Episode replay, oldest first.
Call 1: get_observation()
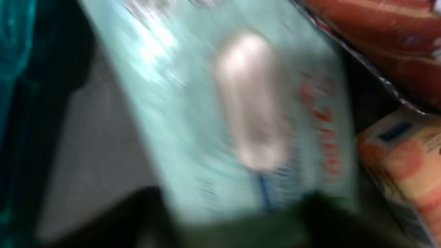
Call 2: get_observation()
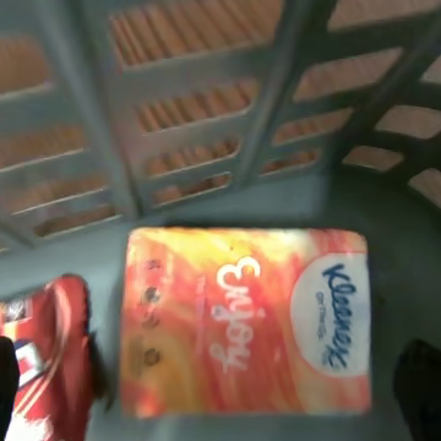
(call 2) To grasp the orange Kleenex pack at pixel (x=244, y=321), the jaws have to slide right.
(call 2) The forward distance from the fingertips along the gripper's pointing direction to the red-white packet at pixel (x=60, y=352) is 2.4 cm.
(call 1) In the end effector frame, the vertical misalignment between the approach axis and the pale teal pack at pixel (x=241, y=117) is 3.9 cm up.
